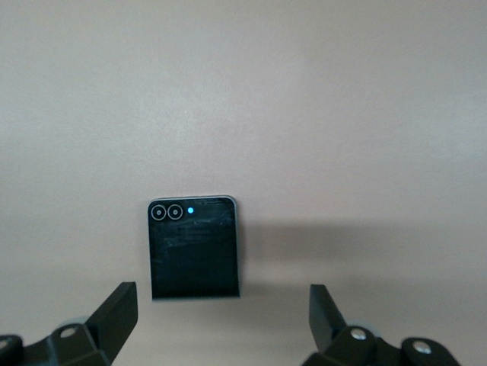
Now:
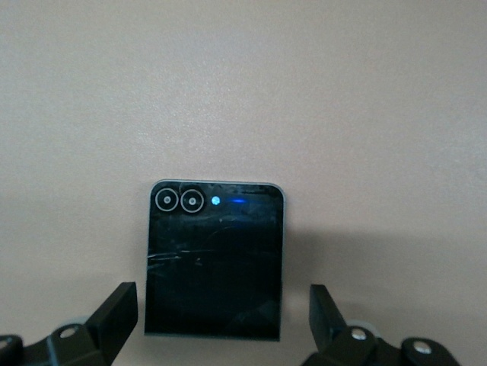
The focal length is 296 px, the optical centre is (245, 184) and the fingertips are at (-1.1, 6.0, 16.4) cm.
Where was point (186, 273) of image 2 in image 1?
[176, 259]
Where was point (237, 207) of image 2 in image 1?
[205, 213]
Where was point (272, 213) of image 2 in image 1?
[227, 216]
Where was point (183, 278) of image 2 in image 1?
[173, 263]
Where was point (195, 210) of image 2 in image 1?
[178, 217]
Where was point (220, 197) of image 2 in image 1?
[193, 207]
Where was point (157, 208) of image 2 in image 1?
[152, 218]
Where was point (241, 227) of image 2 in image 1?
[208, 226]
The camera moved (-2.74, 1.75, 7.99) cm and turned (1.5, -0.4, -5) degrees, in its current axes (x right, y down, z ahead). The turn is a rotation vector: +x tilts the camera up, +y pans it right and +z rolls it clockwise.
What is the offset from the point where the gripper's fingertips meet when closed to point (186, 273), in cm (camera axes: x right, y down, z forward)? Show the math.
Same point in image 1: (176, 259)
Lens distortion: small
Corrected for the turn = (176, 259) rotated by (-1.5, 0.4, 5) degrees = (171, 261)
Parallax in x = 171 - 186 = -15 px
Pixels from centre = 171 - 245 = -74 px
Depth = (focal length * move right - pixels from centre * move ahead) / parallax = (296 * (-2.74) - (-74) * 7.99) / (-15) = (-811.04 - (-591.26)) / (-15) = -219.78 / (-15) = 14.7 cm
Right of the camera = (x - centre x) * depth / focal length = (186 - 245) * 14.7 / 296 = -2.9 cm
Down from the camera = (y - centre y) * depth / focal length = (273 - 184) * 14.7 / 296 = 4.4 cm
From the fingertips = (right, down, depth) - fingertips = (-2.9, 4.4, 14.7) - (-1.1, 6.0, 16.4) = (-1.8, -1.6, -1.7) cm
Between the fingers? maybe
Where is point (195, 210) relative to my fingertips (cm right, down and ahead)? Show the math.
Same point in image 1: (178, 217)
Lens distortion: small
Corrected for the turn = (178, 217) rotated by (-1.5, 0.4, 5) degrees = (177, 219)
Parallax in x = 177 - 195 = -18 px
Pixels from centre = 177 - 245 = -68 px
Depth = (focal length * move right - pixels from centre * move ahead) / parallax = (296 * (-2.74) - (-68) * 7.99) / (-18) = (-811.04 - (-543.32)) / (-18) = -267.72 / (-18) = 14.9 cm
Right of the camera = (x - centre x) * depth / focal length = (195 - 245) * 14.9 / 296 = -2.5 cm
Down from the camera = (y - centre y) * depth / focal length = (210 - 184) * 14.9 / 296 = 1.3 cm
From the fingertips = (right, down, depth) - fingertips = (-2.5, 1.3, 14.9) - (-1.1, 6.0, 16.4) = (-1.4, -4.7, -1.5) cm
Between the fingers? no
